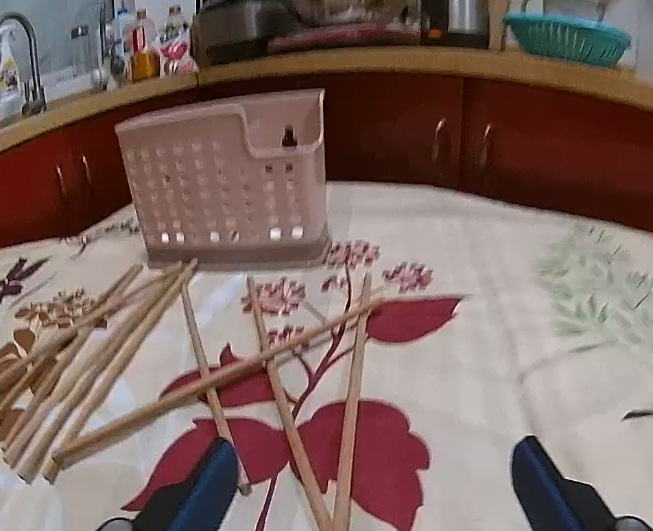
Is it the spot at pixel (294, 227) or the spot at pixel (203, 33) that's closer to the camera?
The spot at pixel (294, 227).
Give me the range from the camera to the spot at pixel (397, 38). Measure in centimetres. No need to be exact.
94 cm.
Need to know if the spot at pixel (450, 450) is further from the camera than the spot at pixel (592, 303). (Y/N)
N.
